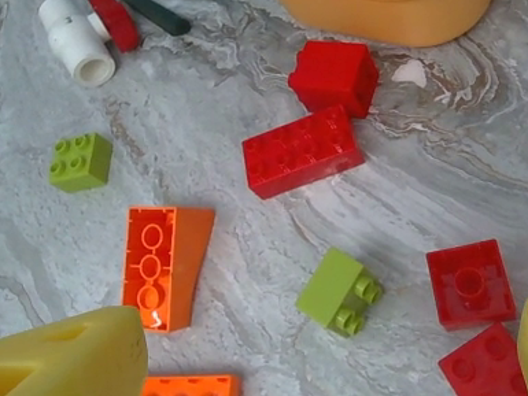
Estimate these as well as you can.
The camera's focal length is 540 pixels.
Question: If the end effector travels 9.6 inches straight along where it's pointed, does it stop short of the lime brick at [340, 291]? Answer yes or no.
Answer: no

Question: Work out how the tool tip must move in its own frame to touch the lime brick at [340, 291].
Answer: right 0.2 inches, down 3.8 inches, forward 4.5 inches

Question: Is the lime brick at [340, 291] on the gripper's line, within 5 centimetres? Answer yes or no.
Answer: no

